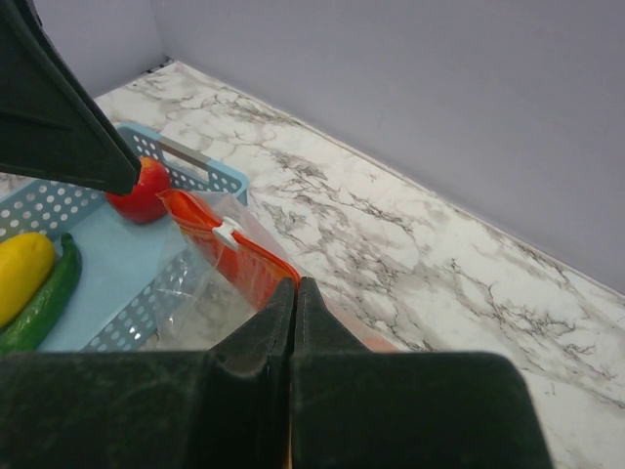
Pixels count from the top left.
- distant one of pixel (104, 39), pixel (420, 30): pixel (104, 39)
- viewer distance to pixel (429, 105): 48.2 cm
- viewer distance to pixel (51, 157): 16.3 cm
